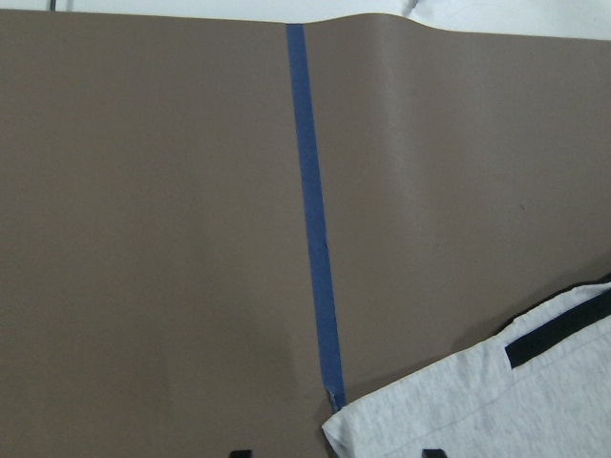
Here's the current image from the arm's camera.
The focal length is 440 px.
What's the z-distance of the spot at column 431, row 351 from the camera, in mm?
The spot at column 431, row 351 has a depth from the camera of 219 millimetres.
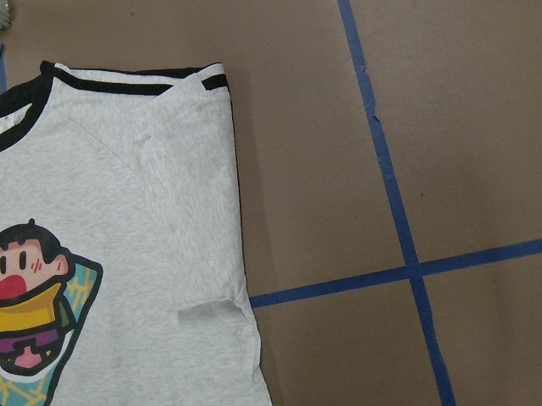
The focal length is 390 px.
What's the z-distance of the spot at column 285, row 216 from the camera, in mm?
The spot at column 285, row 216 has a depth from the camera of 344 millimetres.
